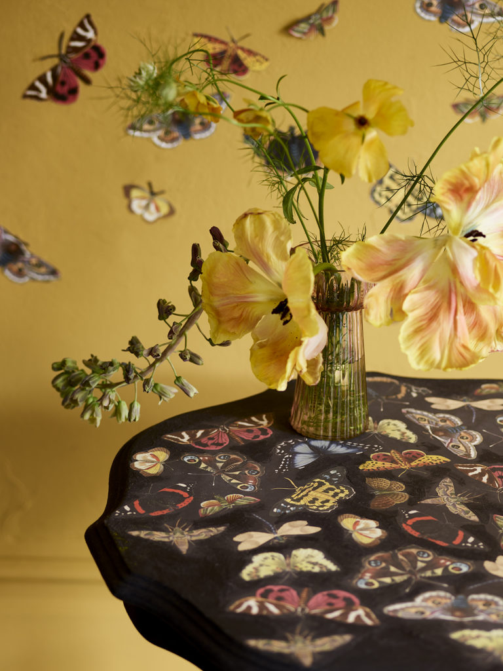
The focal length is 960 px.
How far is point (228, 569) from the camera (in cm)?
63.7
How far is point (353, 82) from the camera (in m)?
1.040
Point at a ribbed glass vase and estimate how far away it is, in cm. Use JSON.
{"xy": [338, 364], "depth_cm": 77.5}
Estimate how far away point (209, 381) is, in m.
1.120
